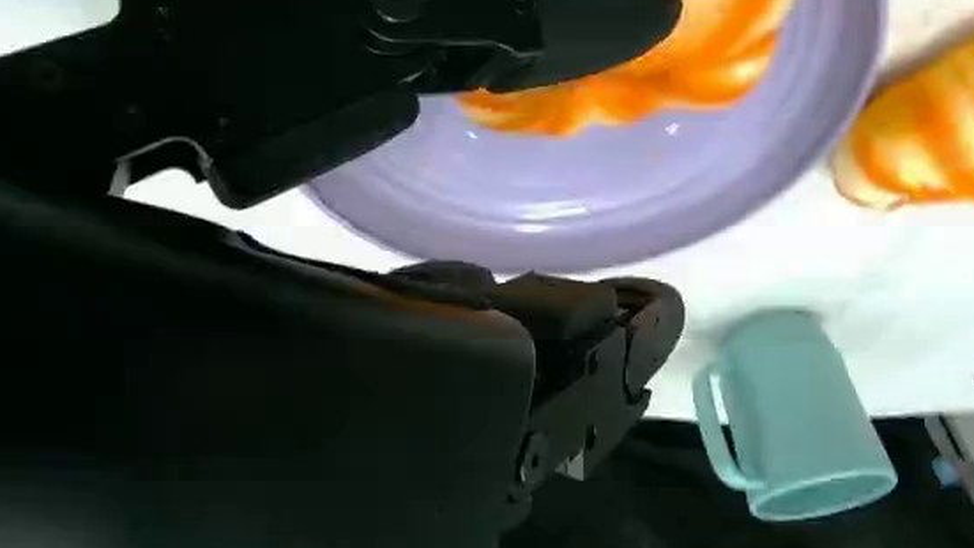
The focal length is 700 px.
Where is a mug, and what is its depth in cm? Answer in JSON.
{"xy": [787, 425], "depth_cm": 35.9}
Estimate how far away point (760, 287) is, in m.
0.375
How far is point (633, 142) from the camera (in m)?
0.272
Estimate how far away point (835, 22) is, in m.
0.218
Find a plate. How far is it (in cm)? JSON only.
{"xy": [796, 124], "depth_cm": 25.5}
